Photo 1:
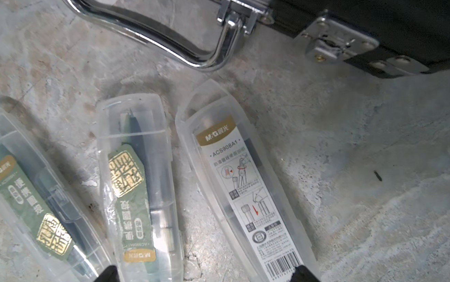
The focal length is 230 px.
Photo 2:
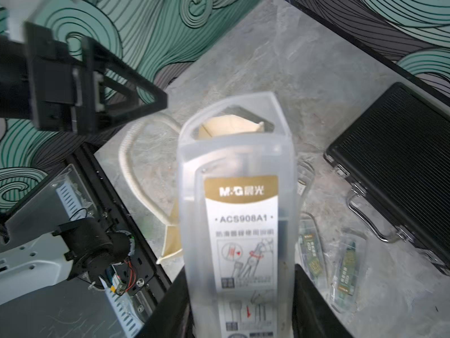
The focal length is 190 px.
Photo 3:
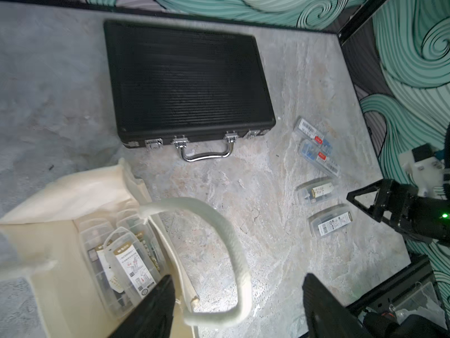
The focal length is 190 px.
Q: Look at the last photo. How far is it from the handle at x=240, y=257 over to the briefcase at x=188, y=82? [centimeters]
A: roughly 32.9 centimetres
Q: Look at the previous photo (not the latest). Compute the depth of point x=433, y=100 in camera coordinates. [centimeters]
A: roughly 41.8 centimetres
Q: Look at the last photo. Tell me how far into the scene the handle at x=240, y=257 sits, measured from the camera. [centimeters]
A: roughly 12.8 centimetres
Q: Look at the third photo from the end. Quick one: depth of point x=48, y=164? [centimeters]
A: roughly 14.7 centimetres
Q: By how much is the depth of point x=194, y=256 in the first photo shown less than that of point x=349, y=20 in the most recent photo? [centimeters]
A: 45.2 centimetres
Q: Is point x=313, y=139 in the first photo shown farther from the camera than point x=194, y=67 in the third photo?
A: nope
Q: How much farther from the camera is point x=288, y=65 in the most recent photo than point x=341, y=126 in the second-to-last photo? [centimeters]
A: 9.7 centimetres
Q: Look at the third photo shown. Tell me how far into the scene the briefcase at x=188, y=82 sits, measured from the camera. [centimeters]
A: roughly 36.9 centimetres
